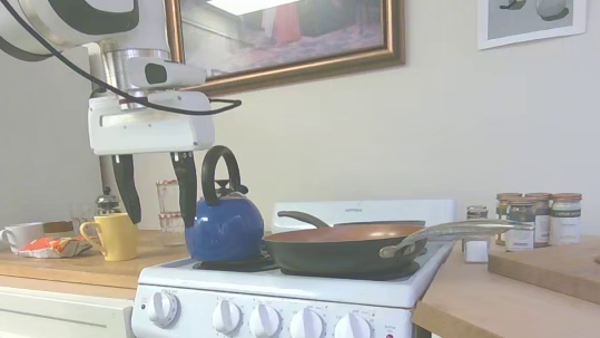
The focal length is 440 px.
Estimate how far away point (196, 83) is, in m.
0.54
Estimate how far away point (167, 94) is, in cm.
52.9
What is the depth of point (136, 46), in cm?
53.0
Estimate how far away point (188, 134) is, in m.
0.54
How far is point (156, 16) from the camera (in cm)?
54.0
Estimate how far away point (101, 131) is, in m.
0.61
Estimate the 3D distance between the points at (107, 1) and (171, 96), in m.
0.12
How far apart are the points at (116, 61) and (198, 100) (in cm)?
11.0
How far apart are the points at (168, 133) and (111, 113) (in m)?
0.10
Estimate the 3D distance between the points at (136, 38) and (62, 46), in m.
0.08
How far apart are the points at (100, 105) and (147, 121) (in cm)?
8.5
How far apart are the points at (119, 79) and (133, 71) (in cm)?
2.2
